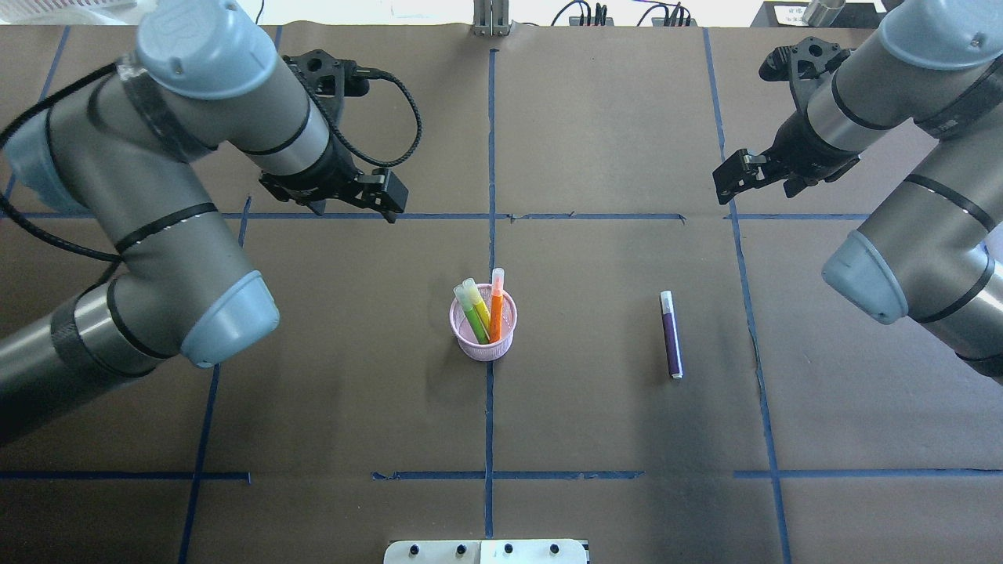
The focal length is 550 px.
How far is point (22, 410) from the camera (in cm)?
40.8
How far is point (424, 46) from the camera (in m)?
1.021
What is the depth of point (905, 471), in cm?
76.3
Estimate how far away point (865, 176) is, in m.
0.932
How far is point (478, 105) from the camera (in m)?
0.975
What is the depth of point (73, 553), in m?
0.712
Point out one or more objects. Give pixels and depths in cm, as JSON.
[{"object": "orange highlighter pen", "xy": [496, 291], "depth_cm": 73.8}, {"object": "yellow highlighter pen", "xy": [476, 295], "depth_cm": 74.7}, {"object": "green highlighter pen", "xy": [461, 294], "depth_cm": 73.7}, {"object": "purple highlighter pen", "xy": [668, 305], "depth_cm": 83.7}, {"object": "pink mesh pen holder", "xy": [508, 306], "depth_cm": 75.7}, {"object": "black box under cup", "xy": [853, 14], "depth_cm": 110.6}]
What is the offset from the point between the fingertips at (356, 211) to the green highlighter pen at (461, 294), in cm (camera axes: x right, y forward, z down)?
12.2, 6.8, 10.3
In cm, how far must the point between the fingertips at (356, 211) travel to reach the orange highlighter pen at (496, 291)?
20.8
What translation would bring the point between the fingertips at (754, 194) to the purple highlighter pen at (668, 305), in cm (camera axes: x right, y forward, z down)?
-7.3, 12.9, 14.8
